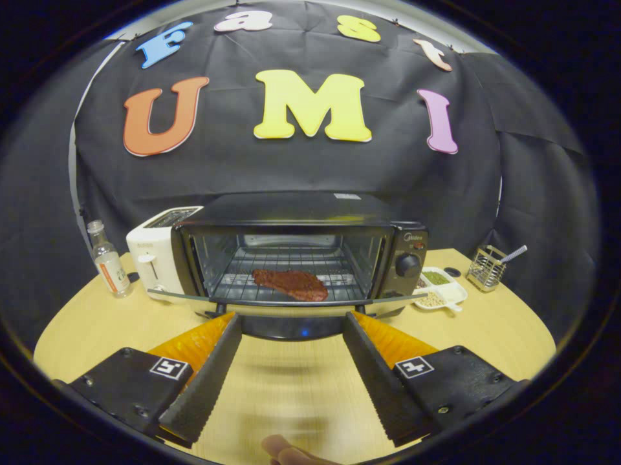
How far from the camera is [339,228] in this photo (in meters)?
0.241

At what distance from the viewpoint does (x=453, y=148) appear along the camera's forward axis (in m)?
0.581

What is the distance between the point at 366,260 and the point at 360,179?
37.5 cm

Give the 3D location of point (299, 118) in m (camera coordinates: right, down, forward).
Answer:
(-0.023, -0.378, 0.514)

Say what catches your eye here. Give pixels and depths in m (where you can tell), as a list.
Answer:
- white toaster (158, 258): 0.273 m
- glass door (288, 301)
- wire holder (485, 267)
- small bottle (110, 261)
- snack dish (440, 287): 0.396 m
- wire rack (245, 266)

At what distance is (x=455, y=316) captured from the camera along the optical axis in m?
0.312

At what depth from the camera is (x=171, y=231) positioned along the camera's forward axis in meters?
0.222

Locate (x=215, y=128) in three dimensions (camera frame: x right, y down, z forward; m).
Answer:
(-0.264, -0.343, 0.476)

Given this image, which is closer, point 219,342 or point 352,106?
point 219,342

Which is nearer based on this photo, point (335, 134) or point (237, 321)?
point (237, 321)

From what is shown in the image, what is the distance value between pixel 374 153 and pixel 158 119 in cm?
69.0

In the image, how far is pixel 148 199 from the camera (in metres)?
0.494

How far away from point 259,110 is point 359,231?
0.508 m

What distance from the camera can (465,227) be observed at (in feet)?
2.393

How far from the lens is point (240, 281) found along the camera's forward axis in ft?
1.105

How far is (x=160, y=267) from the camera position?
278mm

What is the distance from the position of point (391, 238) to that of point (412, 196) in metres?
0.488

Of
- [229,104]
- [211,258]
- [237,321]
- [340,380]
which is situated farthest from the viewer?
[229,104]
